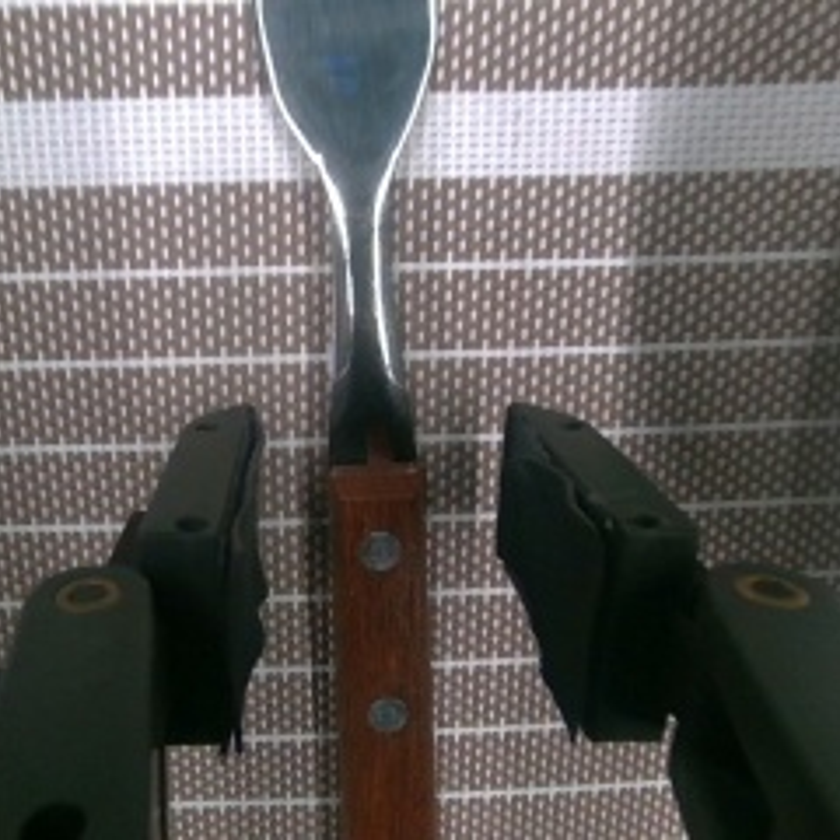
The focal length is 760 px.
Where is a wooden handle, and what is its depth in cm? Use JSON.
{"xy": [379, 593], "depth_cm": 10.9}
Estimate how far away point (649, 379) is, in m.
0.114
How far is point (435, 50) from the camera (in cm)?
10.1
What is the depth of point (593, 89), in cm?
10.3
